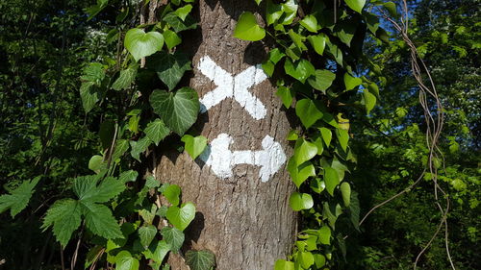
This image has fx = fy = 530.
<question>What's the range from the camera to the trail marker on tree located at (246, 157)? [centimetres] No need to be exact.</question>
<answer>About 83 centimetres.</answer>
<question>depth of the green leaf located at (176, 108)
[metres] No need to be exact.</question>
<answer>About 0.82 metres.</answer>
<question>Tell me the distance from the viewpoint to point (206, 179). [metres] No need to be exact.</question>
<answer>About 0.82 metres.</answer>
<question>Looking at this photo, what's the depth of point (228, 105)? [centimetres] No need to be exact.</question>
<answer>About 83 centimetres.</answer>
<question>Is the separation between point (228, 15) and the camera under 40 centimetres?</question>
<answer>Nope.</answer>
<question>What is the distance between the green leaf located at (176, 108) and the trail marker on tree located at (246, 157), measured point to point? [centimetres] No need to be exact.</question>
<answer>About 13 centimetres.</answer>
